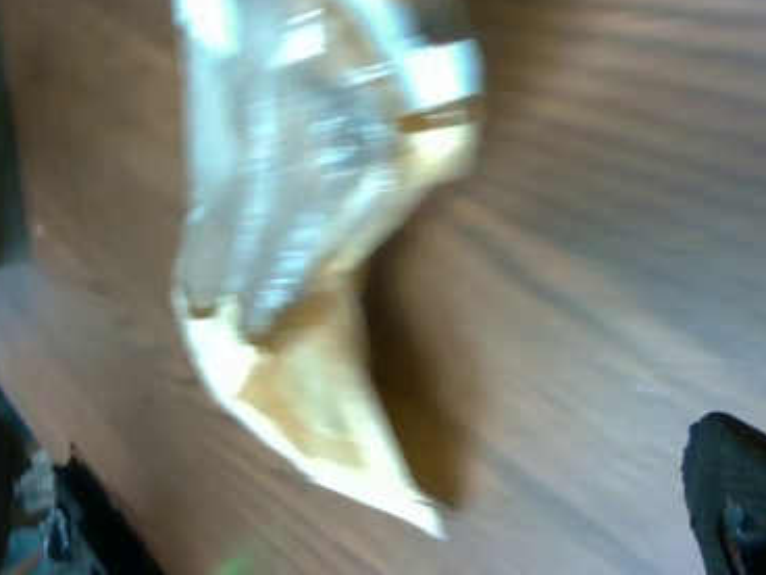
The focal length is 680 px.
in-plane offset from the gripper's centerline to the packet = 0.8 cm to the left, then 3.5 cm up
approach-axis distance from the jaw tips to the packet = 8.6 cm
